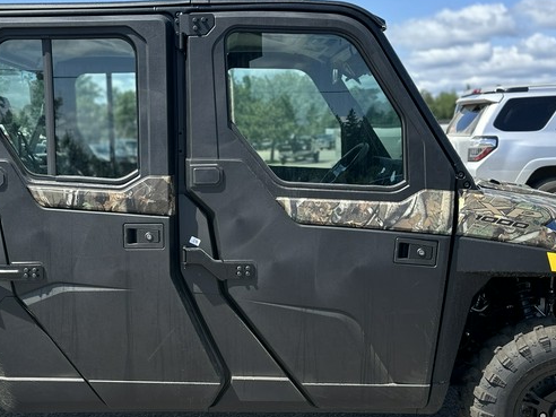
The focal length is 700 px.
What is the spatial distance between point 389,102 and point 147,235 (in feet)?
3.96

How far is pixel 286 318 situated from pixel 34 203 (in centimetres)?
124

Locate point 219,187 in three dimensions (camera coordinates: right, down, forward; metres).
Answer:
(-0.26, -0.09, 3.07)

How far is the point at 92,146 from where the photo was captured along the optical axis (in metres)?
3.06

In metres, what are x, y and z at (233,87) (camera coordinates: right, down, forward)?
(-0.20, -0.53, 3.11)

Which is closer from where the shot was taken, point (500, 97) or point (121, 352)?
point (121, 352)

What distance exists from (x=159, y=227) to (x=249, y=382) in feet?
2.71

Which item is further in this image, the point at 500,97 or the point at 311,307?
the point at 500,97

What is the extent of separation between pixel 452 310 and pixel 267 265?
2.84ft

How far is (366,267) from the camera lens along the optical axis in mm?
3142

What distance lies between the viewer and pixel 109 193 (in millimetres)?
3028

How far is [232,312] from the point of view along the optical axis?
3.13 metres

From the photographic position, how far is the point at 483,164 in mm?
9369

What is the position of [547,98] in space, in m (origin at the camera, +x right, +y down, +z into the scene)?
(3.42, -1.39, 9.64)

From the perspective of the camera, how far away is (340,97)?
3.19 meters

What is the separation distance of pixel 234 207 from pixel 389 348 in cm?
95

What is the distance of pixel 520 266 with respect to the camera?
10.7 feet

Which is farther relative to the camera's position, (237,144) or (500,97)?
(500,97)

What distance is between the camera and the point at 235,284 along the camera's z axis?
3.11 metres

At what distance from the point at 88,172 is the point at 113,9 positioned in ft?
2.33

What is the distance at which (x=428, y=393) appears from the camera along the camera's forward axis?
330cm
